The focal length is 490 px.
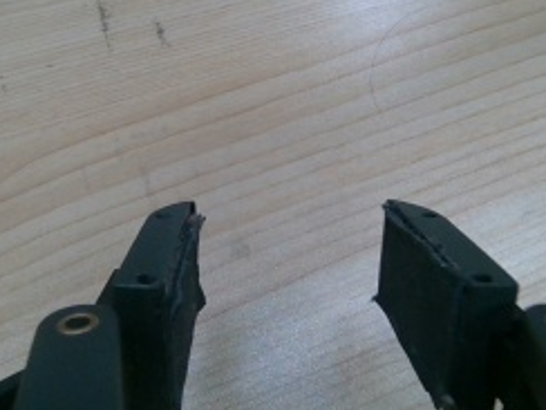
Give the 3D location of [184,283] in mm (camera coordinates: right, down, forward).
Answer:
(-16, 14, 84)

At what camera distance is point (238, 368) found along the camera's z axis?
0.416 ft

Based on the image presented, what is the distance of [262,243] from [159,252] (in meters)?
0.066

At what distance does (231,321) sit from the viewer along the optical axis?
0.438 ft

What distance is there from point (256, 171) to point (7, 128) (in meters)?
0.092

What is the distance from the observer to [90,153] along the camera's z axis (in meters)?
0.163

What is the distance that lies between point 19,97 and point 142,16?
0.059m

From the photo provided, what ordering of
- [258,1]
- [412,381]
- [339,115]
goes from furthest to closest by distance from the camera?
[258,1] > [339,115] > [412,381]

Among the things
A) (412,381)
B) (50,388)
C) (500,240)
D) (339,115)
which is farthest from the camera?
(339,115)

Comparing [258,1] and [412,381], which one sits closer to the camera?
[412,381]

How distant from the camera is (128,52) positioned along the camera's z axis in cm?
18.7

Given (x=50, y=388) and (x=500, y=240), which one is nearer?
(x=50, y=388)

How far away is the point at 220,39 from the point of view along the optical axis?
0.624ft

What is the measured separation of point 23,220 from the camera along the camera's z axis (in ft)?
0.492

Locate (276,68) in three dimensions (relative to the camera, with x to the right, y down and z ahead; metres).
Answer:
(0.001, -0.051, 0.182)

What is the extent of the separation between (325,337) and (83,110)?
11.6 cm

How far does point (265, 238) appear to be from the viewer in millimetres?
146

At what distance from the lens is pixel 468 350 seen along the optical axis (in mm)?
76

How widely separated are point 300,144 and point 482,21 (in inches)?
3.60

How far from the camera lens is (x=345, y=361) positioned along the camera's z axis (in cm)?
12.8

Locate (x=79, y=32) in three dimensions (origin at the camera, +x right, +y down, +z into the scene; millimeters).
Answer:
(-79, -70, 194)

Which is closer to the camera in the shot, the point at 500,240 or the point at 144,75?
the point at 500,240

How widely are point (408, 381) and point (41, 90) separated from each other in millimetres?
160
